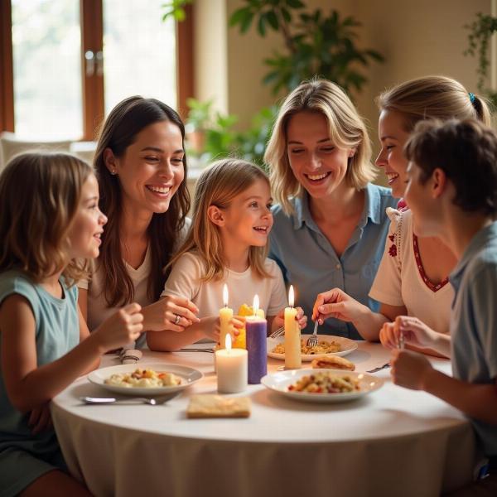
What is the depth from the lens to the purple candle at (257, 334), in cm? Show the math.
Edge pixels: (256, 295), (256, 384)
Physical size across the line of sight ≈ 22.3 cm
Size in pixels = 384 − 295 = 89 px
Focal length ≈ 740 px
Depth = focal length × physical size ÷ size in pixels = 740 × 22.3 ÷ 89 = 185.4 cm
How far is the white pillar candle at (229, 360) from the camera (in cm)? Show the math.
Edge pixels: (228, 334), (229, 394)
Physical size across the line of sight ≈ 14.3 cm
Size in pixels = √((229 − 228)² + (394 − 334)²) = 60 px
Depth = focal length × physical size ÷ size in pixels = 740 × 14.3 ÷ 60 = 176.4 cm
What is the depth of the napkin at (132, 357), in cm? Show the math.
Edge pixels: (121, 356), (142, 356)
Physical size across the line of sight ≈ 6.0 cm
Size in pixels = 142 − 121 = 21 px
Depth = focal length × physical size ÷ size in pixels = 740 × 6.0 ÷ 21 = 211.4 cm
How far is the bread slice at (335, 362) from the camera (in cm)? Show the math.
Edge pixels: (311, 362), (355, 365)
Physical size across the line of sight ≈ 11.6 cm
Size in pixels = √((355 − 311)² + (365 − 362)²) = 44 px
Depth = focal length × physical size ÷ size in pixels = 740 × 11.6 ÷ 44 = 195.1 cm
